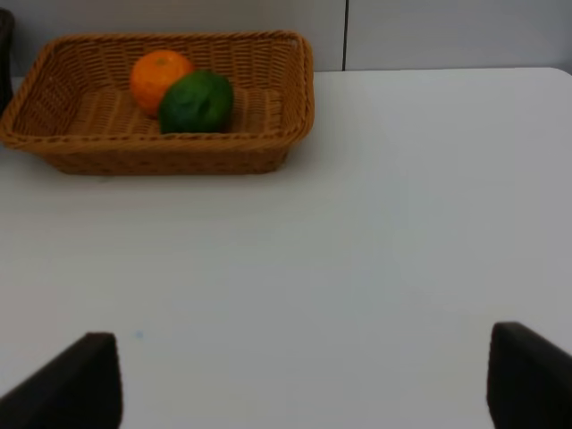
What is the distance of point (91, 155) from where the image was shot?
517 mm

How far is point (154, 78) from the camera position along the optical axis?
57.1cm

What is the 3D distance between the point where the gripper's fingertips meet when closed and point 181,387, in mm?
305

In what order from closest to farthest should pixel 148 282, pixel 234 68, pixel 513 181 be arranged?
pixel 148 282 → pixel 513 181 → pixel 234 68

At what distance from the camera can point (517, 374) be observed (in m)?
0.10

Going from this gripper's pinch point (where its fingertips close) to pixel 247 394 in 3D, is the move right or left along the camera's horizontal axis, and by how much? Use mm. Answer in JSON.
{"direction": "left", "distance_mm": 32}

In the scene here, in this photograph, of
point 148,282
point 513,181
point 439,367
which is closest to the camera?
point 439,367

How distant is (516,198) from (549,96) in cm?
18.3

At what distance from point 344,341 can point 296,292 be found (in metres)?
0.06

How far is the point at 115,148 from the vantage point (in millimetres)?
492

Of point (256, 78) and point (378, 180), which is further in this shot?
point (256, 78)

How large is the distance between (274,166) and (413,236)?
0.15 meters

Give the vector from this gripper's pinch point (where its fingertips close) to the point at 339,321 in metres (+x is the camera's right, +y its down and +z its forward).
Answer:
(0.038, 0.054, 0.312)

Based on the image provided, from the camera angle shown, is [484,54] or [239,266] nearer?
[239,266]

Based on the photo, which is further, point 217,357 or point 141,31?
point 141,31

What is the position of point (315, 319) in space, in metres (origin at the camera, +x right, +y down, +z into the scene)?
(0.021, 0.083, 0.434)

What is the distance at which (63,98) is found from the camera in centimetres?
61.6

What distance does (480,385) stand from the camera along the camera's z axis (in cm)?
39.3

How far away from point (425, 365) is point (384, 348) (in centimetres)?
3.2

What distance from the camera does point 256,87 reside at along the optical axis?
648mm

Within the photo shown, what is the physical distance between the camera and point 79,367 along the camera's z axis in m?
0.10

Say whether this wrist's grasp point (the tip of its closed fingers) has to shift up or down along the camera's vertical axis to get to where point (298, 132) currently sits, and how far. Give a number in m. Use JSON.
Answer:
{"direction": "up", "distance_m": 0.106}

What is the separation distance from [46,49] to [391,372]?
0.50 metres

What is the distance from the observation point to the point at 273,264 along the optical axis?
473 mm

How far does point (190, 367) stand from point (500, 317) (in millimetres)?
242

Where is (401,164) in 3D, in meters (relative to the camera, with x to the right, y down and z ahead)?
(0.116, -0.052, 0.556)

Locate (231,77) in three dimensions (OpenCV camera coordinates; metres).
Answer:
(-0.068, -0.164, 0.645)
